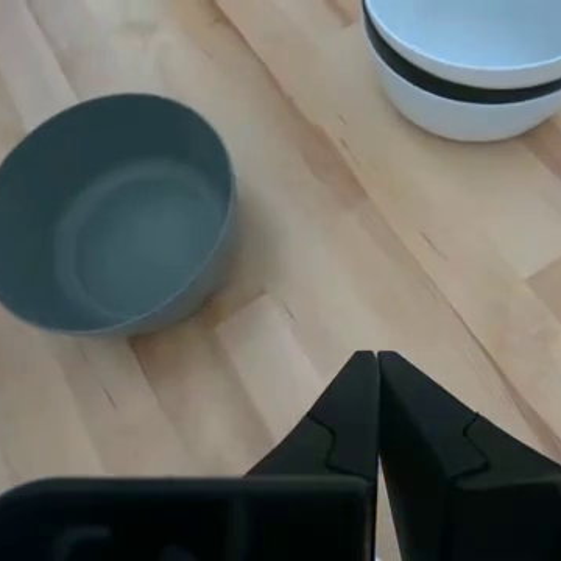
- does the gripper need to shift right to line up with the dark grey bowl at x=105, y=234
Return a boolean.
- False
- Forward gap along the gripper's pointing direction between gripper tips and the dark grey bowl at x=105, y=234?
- Something like 0.25 m.
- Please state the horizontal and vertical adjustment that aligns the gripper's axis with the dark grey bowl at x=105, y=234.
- The gripper should go 0.17 m left and 0.04 m down.
